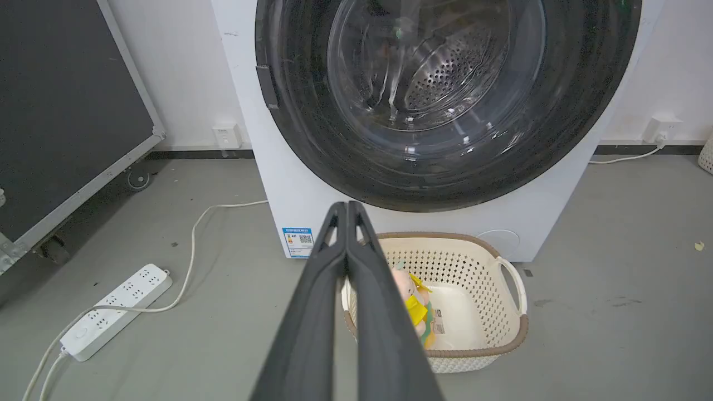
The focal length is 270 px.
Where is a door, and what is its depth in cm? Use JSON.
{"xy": [312, 140], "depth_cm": 44.6}
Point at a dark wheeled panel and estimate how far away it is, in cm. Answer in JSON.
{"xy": [62, 112], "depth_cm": 70.8}
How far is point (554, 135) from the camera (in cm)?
40.0
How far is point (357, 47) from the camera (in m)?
0.417
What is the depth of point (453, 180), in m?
0.466
